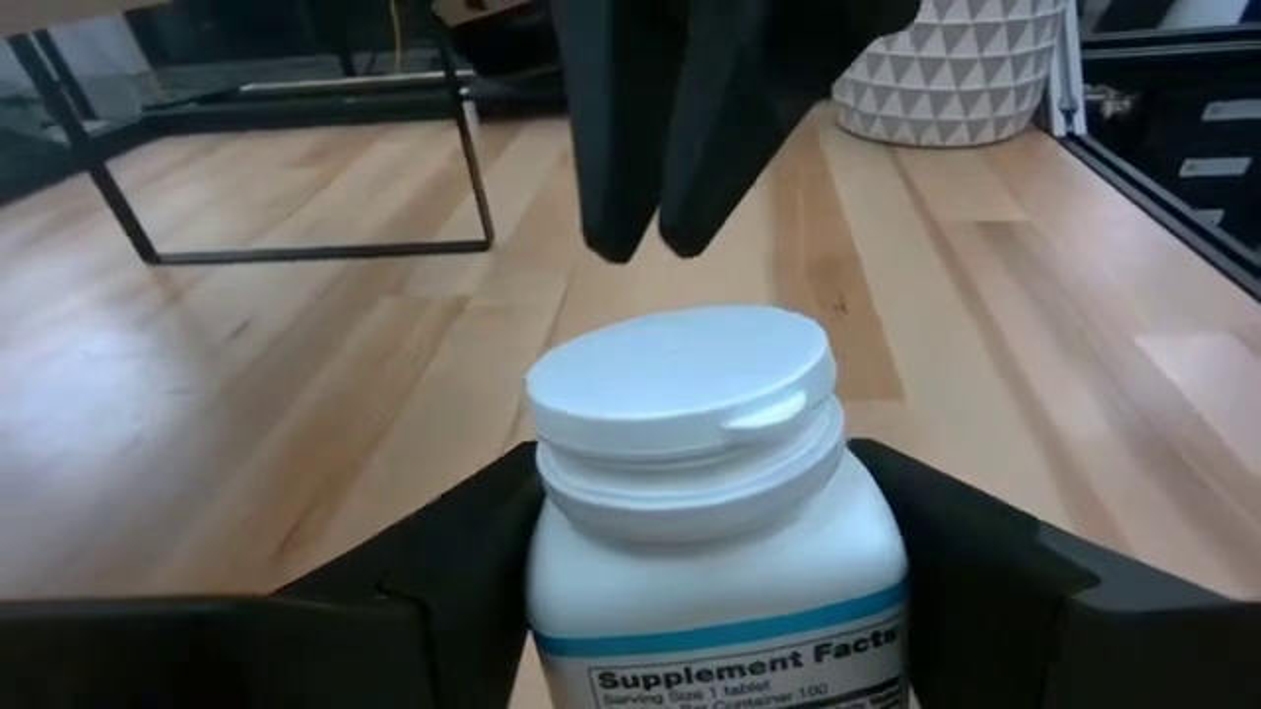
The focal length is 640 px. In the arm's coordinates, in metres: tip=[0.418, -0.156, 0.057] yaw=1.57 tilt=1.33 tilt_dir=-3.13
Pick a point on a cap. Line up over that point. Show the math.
Cap: at (680, 381)
Going straight down, the gripper lands at: (695, 472)
Offset right in the picture ≈ -0.003 m
Offset up in the picture ≈ -0.019 m, after correcting for the viewing angle (in raw pixels, the point is above the landing spot)
Picture right, in the arm's axes = (cos(yaw), sin(yaw)) = (cos(1.57), sin(1.57)) = (0.001, 1.000)
Picture up, in the arm's axes = (-sin(yaw), cos(yaw)) = (-1.000, 0.001)
Move = offset right × picture right + offset up × picture up = -0.003 × (0.001, 1.000) + (-0.019) × (-1.000, 0.001) = (0.019, -0.003) m
New position = tip + move = (0.418, -0.156) + (0.019, -0.003) = (0.437, -0.159) m
Length of the move = √(0.019² + (-0.003)²) = 0.019 m
Lined up to begin with (within 0.02 m)? 0.019 < 0.02, so yes
